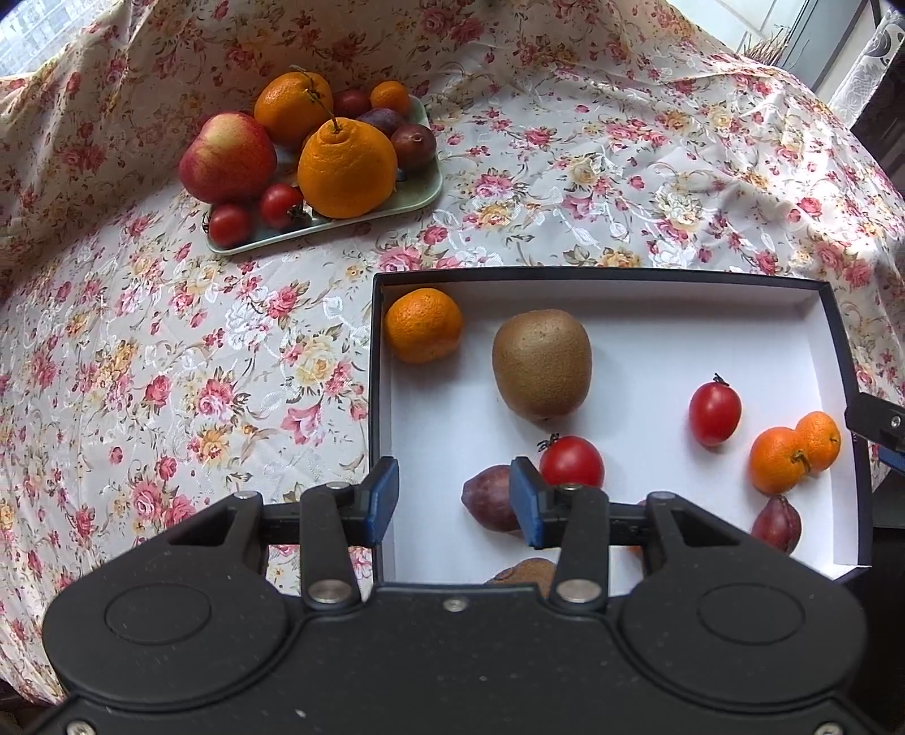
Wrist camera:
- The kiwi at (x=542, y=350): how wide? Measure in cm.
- approx. 5.1 cm
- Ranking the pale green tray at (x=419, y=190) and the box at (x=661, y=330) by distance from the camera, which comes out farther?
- the pale green tray
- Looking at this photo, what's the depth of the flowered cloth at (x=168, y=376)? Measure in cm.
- approx. 24.8 cm
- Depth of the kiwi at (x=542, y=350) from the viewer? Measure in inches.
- approx. 8.0 in
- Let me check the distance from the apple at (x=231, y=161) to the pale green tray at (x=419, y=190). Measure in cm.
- approx. 14.1 cm
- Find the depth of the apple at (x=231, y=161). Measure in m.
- approx. 0.238 m
